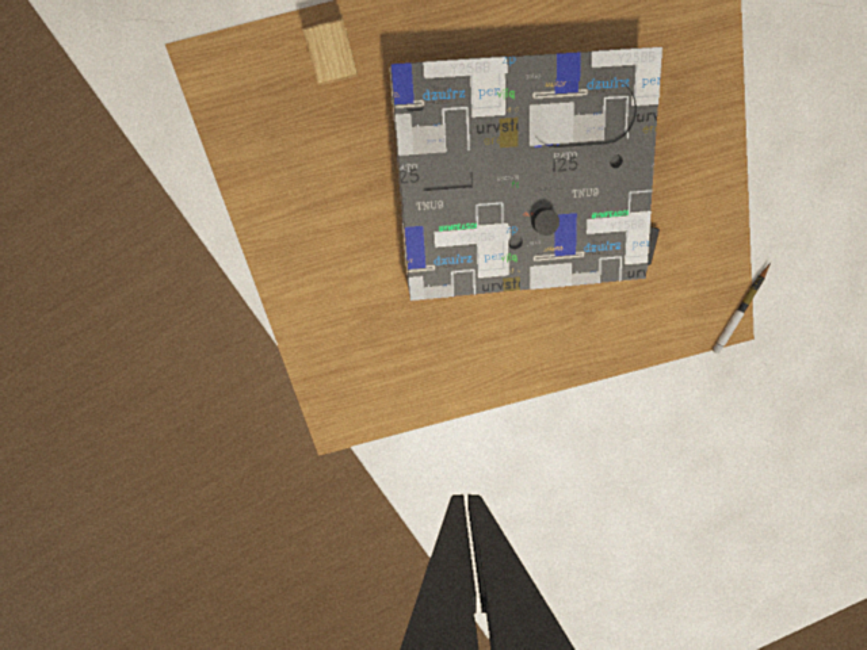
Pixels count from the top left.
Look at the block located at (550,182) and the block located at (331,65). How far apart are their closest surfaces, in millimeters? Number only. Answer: 26
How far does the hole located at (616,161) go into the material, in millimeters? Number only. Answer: 7
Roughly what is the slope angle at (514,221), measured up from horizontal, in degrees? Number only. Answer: 0
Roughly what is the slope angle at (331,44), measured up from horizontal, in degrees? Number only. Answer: 0
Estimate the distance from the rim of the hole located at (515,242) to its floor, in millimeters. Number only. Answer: 5
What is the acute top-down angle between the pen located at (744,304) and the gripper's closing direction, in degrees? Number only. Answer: 67
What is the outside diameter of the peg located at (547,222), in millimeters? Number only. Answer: 21
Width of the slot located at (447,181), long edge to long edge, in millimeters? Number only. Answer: 12
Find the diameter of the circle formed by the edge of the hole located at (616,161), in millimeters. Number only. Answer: 11
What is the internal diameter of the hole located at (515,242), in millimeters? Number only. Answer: 13
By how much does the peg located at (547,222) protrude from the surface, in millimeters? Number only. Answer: 13
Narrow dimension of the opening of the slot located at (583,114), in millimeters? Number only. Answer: 48
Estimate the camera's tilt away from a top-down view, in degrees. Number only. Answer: 21
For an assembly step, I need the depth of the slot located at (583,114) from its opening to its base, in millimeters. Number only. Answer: 4
